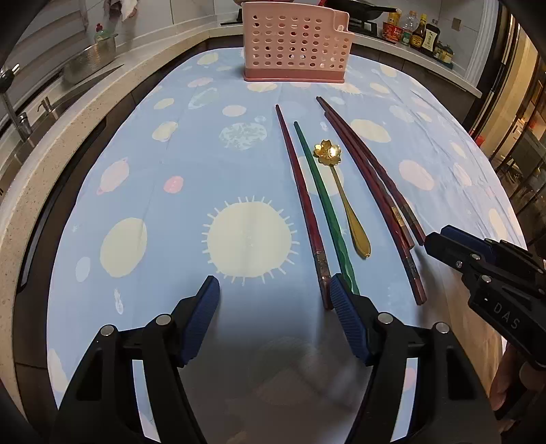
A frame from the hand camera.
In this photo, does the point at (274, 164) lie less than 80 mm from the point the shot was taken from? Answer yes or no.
No
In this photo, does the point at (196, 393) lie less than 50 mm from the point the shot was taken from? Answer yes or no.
No
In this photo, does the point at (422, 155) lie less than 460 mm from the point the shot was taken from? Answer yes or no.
Yes
